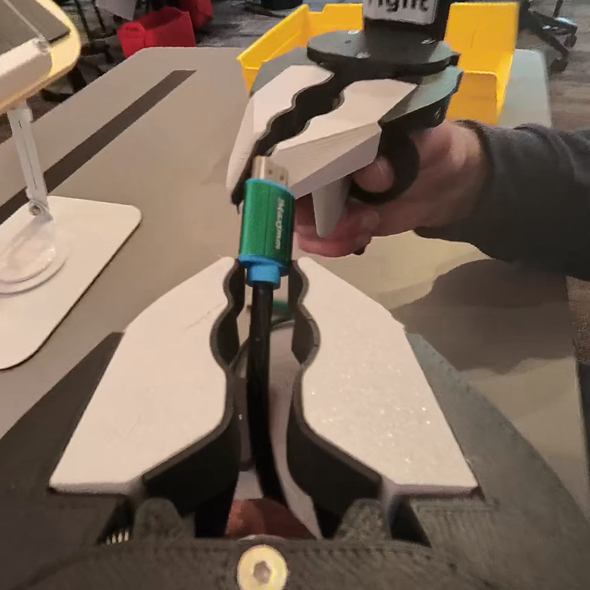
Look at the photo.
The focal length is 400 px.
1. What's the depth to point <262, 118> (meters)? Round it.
0.16 meters
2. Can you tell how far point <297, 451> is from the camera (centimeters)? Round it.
7 centimeters
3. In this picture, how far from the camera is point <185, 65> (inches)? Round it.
30 inches
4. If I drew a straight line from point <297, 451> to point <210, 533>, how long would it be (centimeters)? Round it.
20 centimeters
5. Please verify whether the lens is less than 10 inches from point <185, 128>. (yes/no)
No
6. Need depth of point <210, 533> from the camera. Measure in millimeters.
236 millimeters
